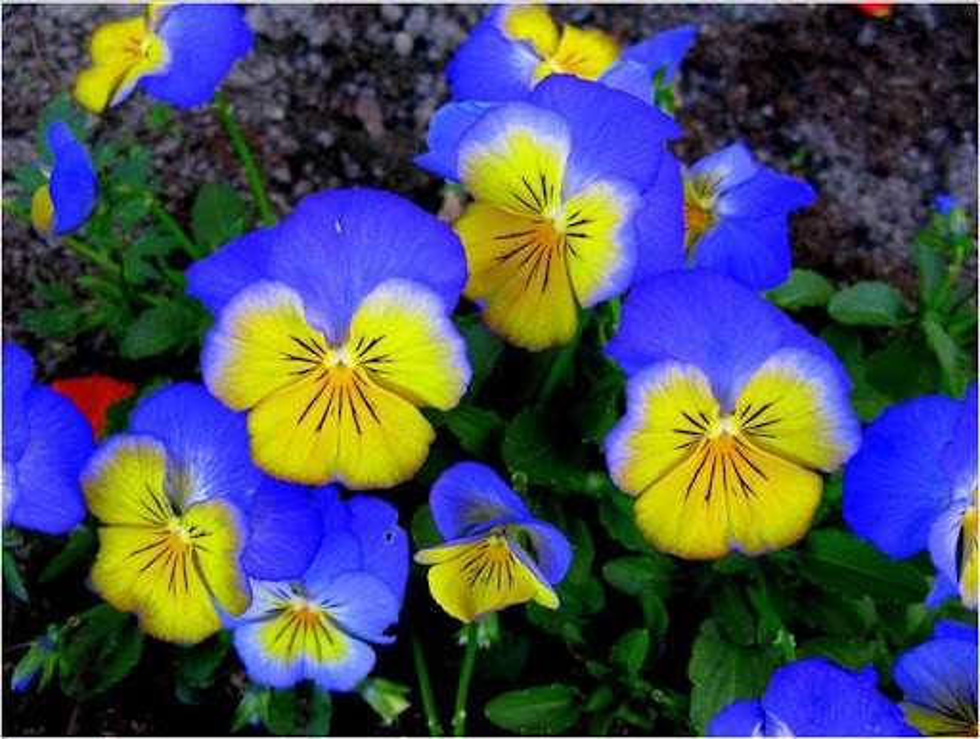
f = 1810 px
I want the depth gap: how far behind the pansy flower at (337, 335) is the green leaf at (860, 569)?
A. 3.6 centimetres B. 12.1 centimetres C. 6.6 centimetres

C. 6.6 centimetres

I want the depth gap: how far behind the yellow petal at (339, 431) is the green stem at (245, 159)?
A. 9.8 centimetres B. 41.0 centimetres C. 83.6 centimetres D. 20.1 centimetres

A. 9.8 centimetres

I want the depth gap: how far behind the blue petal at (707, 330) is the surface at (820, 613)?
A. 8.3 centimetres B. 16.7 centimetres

A. 8.3 centimetres

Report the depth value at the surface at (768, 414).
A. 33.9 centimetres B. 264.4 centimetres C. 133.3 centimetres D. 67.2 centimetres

A. 33.9 centimetres

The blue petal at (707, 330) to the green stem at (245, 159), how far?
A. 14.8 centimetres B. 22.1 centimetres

A. 14.8 centimetres

